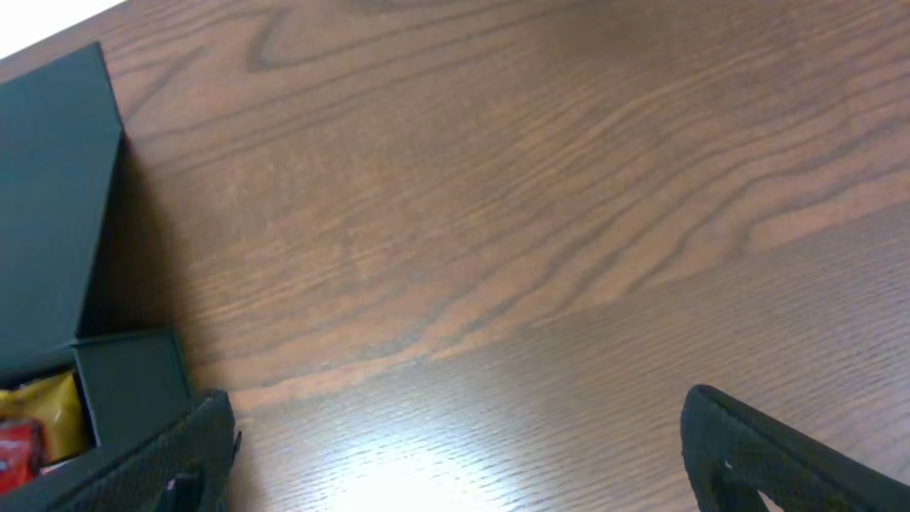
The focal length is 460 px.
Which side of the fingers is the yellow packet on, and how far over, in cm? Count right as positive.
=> -30.2
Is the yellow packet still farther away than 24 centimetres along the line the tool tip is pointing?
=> no
